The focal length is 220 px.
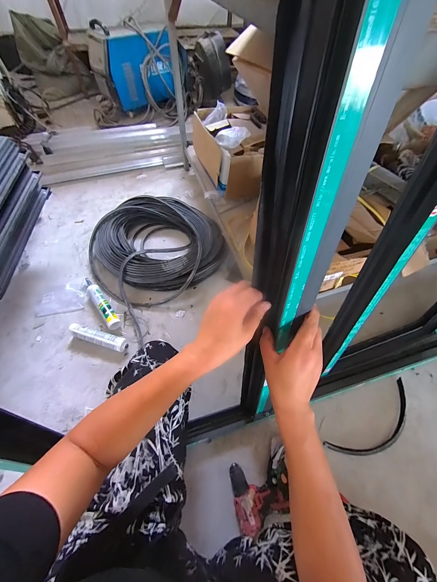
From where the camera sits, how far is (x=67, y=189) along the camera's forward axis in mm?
1353

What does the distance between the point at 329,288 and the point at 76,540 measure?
90.7 cm

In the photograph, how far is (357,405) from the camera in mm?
774

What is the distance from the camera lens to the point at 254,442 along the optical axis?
71.3 centimetres

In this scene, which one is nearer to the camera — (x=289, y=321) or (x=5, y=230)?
(x=289, y=321)

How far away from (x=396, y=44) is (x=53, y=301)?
1170mm

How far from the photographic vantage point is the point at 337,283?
0.828 meters

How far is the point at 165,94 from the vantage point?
6.054 feet

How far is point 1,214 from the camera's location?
2.349 feet

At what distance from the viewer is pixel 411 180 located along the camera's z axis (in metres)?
0.362

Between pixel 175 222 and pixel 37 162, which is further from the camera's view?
pixel 37 162

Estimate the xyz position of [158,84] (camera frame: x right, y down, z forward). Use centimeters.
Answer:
(-47.8, -163.9, 177.1)

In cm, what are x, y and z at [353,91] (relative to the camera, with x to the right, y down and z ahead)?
(8.6, -12.8, 14.3)

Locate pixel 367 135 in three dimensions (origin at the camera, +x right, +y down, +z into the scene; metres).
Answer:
(0.113, -0.118, 0.169)

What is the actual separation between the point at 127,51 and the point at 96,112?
18.18 inches

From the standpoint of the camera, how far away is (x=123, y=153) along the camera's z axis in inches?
59.96

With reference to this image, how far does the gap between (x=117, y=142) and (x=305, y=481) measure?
198.7 centimetres

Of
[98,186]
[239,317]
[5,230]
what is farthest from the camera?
[98,186]

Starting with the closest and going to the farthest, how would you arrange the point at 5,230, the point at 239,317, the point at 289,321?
the point at 239,317 → the point at 289,321 → the point at 5,230

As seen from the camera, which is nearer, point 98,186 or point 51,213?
point 51,213

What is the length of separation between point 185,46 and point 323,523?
106.92 inches

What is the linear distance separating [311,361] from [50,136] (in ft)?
7.031

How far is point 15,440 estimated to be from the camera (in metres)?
0.476
